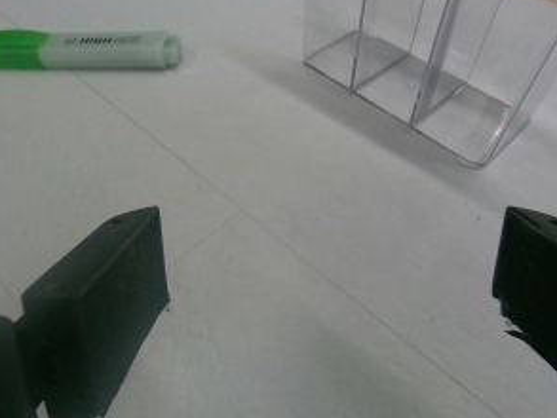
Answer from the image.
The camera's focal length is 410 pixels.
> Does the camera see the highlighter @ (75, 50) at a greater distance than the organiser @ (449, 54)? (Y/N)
Y
